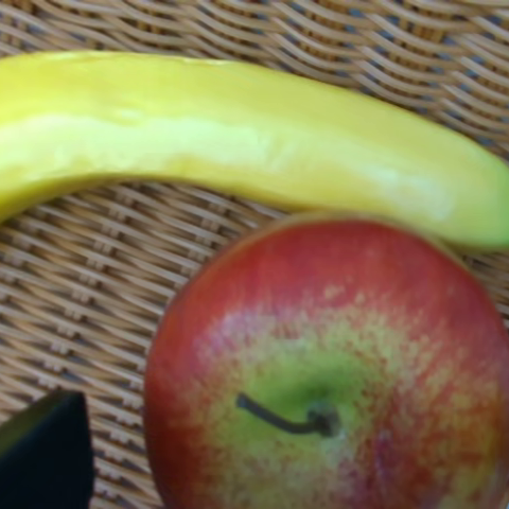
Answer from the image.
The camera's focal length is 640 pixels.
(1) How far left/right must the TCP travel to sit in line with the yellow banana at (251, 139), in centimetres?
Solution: left: 1.9 cm
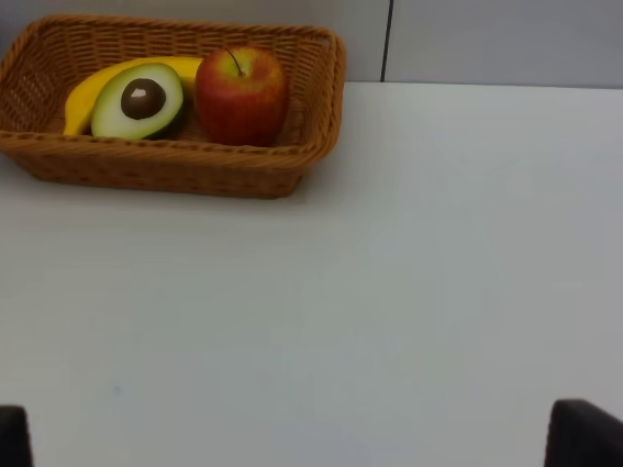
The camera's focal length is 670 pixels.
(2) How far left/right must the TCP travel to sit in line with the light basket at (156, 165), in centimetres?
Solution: left: 8.4 cm
